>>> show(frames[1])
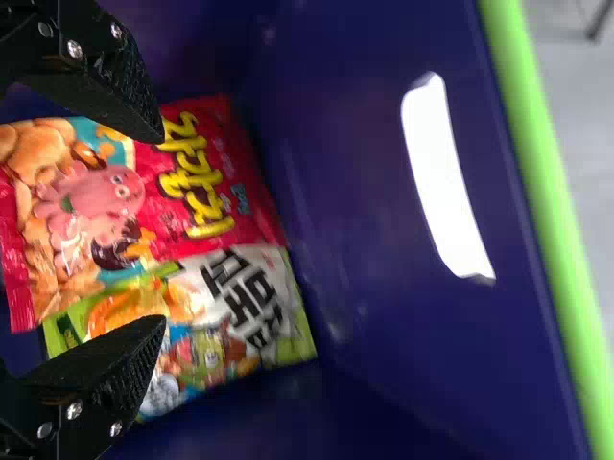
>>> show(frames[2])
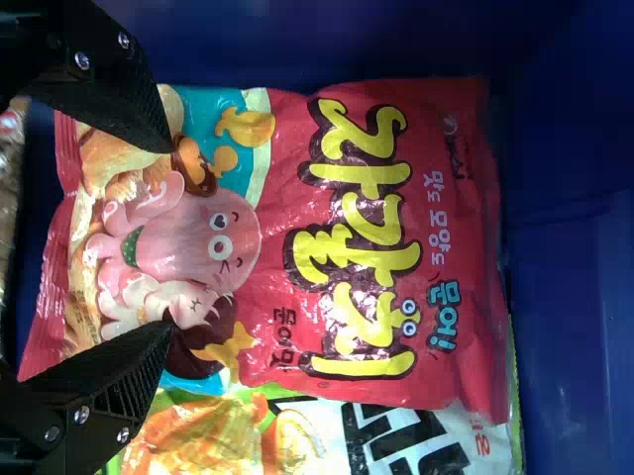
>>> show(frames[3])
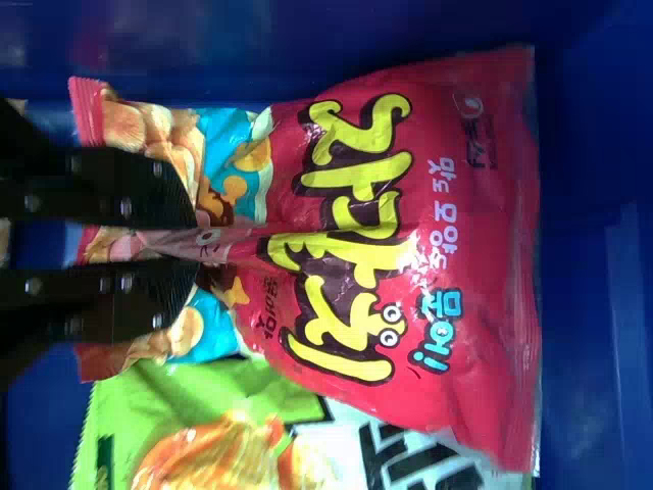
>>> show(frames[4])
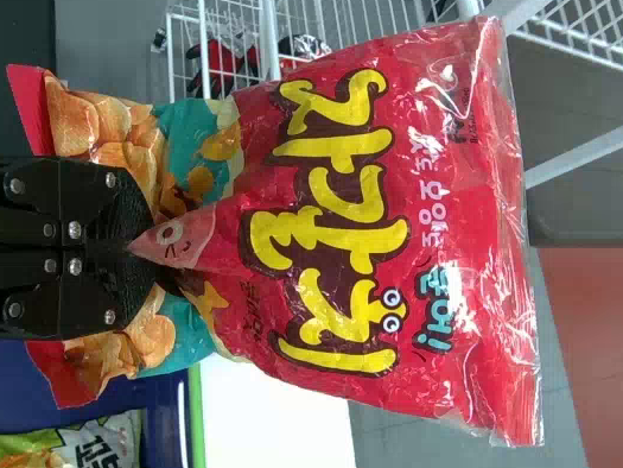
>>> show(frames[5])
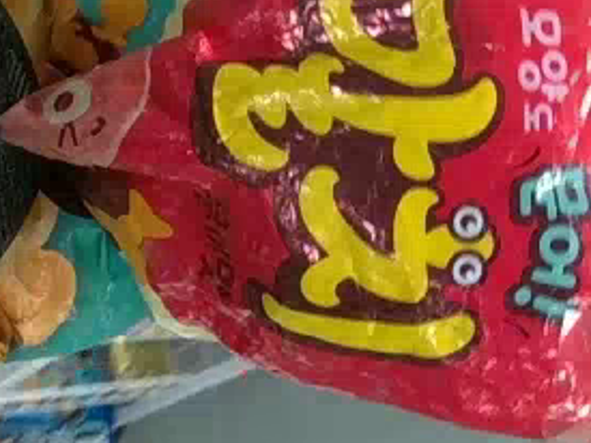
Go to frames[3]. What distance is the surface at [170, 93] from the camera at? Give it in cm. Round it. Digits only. 22
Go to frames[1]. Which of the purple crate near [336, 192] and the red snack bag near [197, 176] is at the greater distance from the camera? red snack bag
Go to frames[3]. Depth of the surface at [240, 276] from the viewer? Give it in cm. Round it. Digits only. 17
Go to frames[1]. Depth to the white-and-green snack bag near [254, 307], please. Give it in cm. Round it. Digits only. 38
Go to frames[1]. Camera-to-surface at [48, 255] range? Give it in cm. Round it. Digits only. 30
